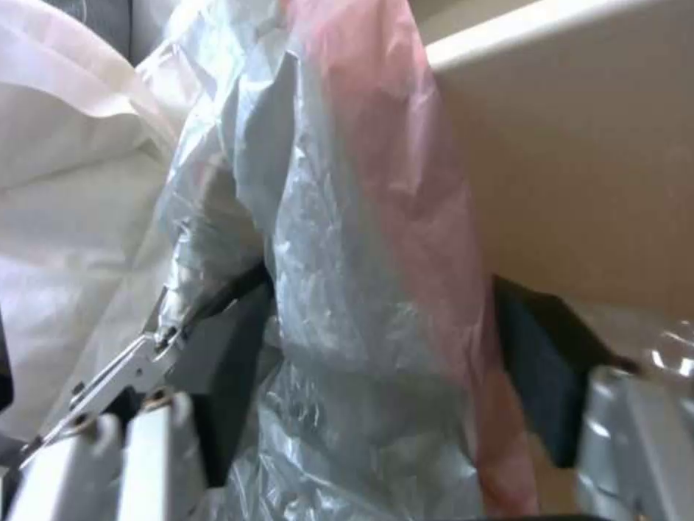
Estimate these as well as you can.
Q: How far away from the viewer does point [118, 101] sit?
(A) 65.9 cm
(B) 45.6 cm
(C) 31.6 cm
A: (C) 31.6 cm
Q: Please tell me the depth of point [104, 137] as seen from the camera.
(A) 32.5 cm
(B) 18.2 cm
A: (A) 32.5 cm
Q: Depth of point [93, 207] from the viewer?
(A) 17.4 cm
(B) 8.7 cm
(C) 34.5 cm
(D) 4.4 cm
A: (C) 34.5 cm
